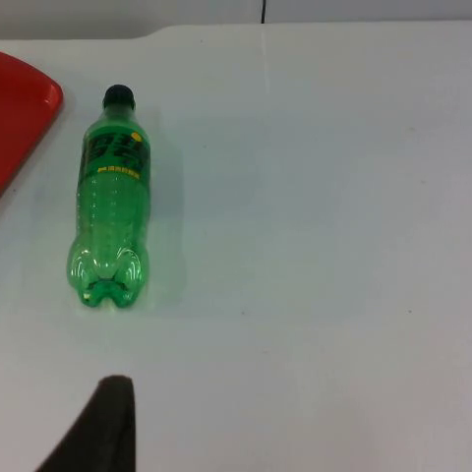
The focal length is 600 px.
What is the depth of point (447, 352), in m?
0.43
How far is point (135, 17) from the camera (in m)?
0.73
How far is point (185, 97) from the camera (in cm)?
63.9
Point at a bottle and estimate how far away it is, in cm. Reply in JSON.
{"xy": [107, 261], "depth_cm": 44.1}
